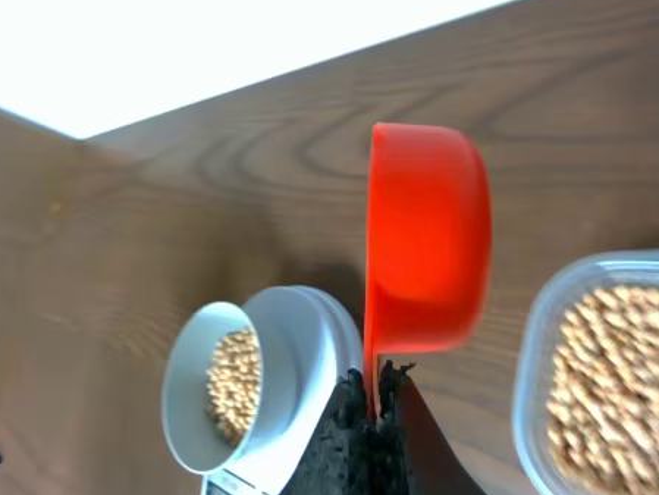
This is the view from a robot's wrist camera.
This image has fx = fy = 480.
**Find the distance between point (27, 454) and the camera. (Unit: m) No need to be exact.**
Close to 0.76 m.

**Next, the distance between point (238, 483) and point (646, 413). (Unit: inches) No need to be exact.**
I get 13 in.

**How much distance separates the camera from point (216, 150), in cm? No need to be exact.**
I'd estimate 61 cm.

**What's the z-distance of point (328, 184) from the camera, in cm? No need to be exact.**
Roughly 45 cm from the viewpoint.

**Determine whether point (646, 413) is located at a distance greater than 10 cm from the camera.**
Yes

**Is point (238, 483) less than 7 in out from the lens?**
No

